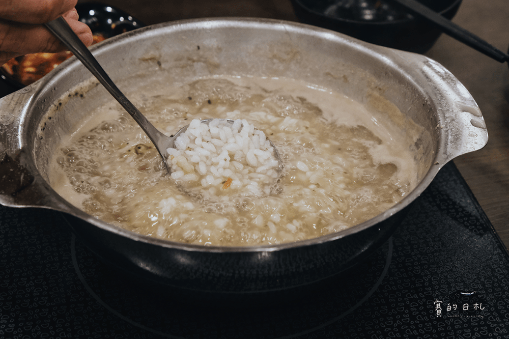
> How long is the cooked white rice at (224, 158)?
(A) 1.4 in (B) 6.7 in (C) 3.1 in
C
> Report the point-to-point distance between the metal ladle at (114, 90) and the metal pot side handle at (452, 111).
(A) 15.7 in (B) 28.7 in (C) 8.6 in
C
